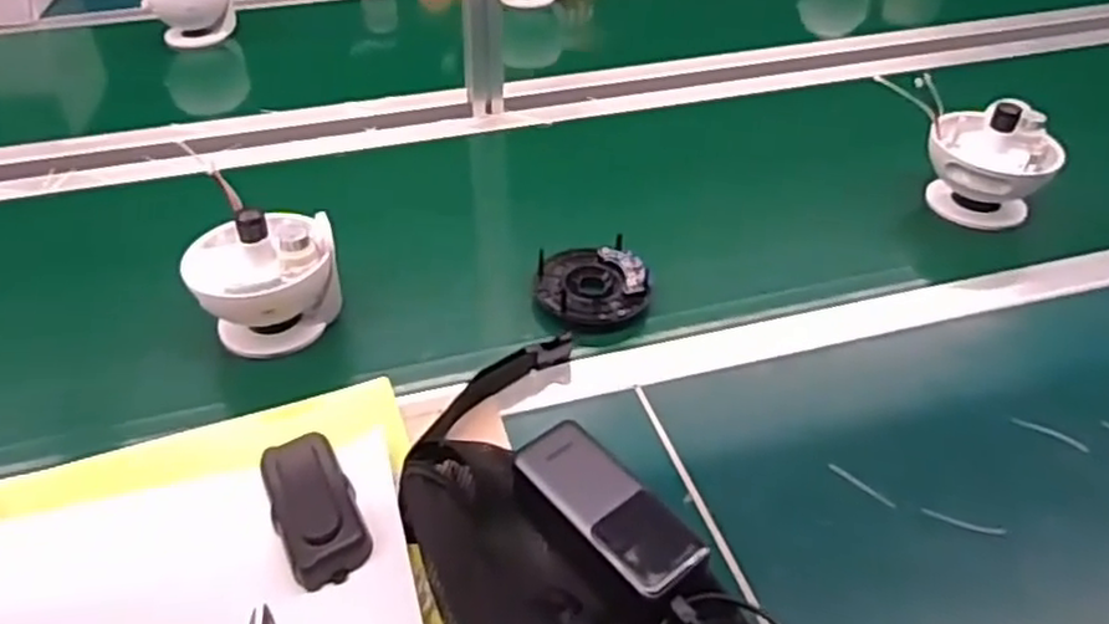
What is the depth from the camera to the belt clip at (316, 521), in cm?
55.5
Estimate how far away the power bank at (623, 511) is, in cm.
51.2
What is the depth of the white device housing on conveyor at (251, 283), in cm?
69.8
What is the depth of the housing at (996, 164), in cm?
82.3
